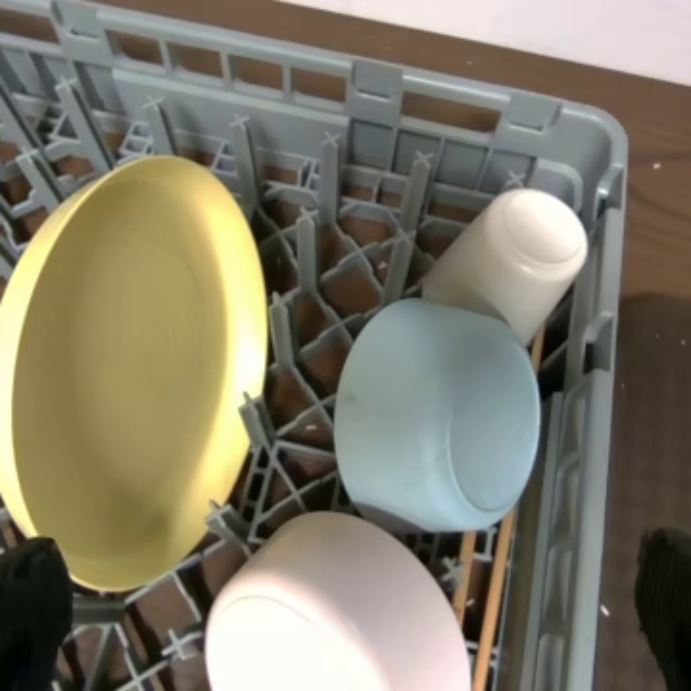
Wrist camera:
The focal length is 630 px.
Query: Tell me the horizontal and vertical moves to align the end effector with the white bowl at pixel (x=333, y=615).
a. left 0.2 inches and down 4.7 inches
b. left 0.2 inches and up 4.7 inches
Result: a
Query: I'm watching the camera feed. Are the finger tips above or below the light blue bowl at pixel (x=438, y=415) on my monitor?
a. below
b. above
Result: a
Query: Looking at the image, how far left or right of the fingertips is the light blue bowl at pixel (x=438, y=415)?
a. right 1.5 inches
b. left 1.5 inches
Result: a
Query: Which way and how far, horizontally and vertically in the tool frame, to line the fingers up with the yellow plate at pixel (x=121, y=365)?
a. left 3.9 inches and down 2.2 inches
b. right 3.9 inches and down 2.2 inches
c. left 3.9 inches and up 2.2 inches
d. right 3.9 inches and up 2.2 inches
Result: a
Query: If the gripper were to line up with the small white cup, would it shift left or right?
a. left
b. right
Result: b
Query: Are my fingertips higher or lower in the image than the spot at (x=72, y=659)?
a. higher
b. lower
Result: a
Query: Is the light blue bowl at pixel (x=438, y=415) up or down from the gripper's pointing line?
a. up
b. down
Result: b
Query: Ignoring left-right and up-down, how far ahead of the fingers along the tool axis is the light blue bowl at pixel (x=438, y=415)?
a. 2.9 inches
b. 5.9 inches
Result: b
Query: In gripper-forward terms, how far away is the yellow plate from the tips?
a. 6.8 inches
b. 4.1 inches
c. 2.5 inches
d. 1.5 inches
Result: a
